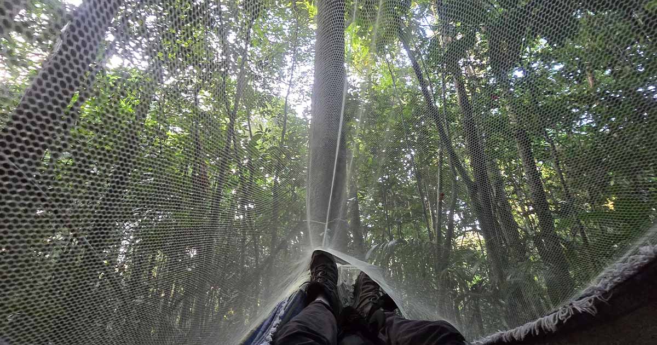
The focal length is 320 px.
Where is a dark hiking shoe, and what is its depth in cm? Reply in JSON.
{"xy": [323, 280], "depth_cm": 125.7}
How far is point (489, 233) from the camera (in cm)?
85.2
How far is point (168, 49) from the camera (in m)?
0.533
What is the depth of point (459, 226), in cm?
91.0
